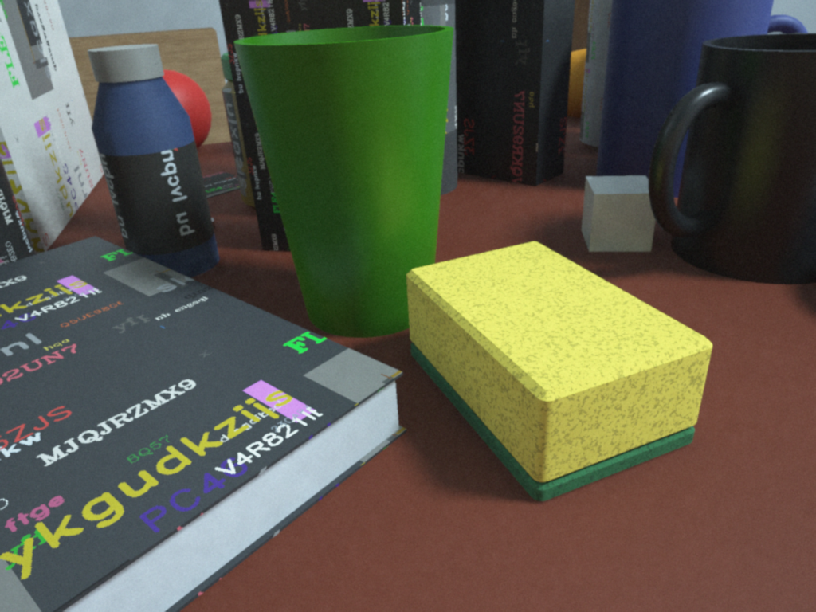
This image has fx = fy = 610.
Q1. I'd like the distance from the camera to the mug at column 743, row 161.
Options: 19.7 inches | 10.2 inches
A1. 10.2 inches

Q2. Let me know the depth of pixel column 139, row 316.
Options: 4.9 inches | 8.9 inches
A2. 8.9 inches

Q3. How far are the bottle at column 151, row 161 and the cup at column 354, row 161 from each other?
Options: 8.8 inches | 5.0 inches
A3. 5.0 inches

